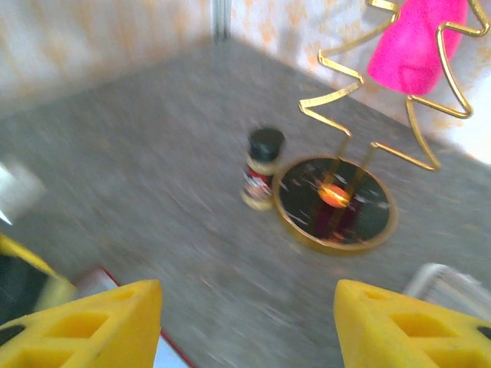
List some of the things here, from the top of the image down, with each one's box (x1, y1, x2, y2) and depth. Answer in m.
1. bright pink cup: [367, 0, 468, 95], 0.324 m
2. gold wire tree stand: [273, 0, 489, 254], 0.378 m
3. spice jar: [241, 127, 285, 210], 0.332 m
4. black yellow object: [0, 235, 75, 324], 0.230 m
5. white plastic object: [404, 263, 491, 321], 0.277 m
6. white red-edged board: [74, 266, 196, 368], 0.311 m

